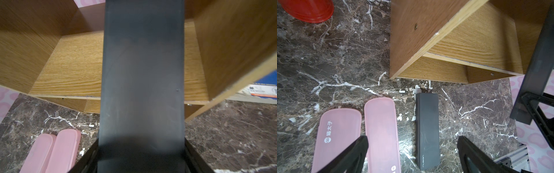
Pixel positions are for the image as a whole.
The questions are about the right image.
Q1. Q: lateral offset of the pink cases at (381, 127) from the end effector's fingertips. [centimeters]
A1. Left: 7.4 cm

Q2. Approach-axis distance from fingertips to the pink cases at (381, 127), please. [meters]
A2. 0.105 m

